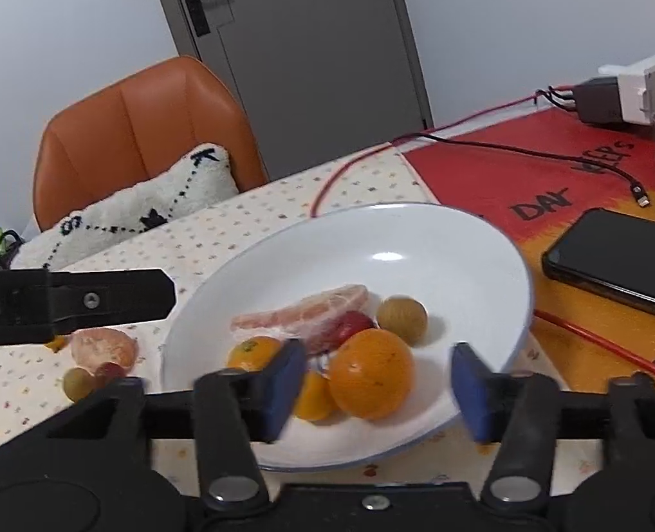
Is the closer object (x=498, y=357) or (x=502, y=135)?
(x=498, y=357)

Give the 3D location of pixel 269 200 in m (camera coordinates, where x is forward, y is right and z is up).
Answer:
(0.502, -0.062, 0.069)

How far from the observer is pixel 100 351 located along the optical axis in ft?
1.095

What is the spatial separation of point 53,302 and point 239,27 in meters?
1.763

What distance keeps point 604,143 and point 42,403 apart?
549mm

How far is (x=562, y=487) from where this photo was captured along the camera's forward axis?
15.9 cm

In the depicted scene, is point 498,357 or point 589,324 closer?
point 498,357

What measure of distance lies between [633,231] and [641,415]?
9.63 inches

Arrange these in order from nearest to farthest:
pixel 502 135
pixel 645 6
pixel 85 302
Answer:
1. pixel 85 302
2. pixel 502 135
3. pixel 645 6

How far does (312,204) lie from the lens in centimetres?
46.0

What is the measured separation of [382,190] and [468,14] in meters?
1.053

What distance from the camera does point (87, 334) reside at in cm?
35.0

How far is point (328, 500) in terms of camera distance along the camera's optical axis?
0.058 meters

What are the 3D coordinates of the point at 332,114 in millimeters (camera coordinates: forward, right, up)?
(1855, 16, 605)

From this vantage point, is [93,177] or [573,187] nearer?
[573,187]

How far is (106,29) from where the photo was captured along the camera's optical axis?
153.8cm

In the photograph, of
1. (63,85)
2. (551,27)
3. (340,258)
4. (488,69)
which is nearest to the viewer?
(340,258)

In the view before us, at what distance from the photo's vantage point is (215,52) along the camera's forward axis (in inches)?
65.16

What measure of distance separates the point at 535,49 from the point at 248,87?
3.730 ft

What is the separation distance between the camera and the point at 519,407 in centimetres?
7.9

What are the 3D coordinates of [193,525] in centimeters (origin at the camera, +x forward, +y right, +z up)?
(5.3, -1.8, -3.3)

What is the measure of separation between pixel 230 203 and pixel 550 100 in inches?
15.13

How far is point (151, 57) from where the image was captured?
1629 mm
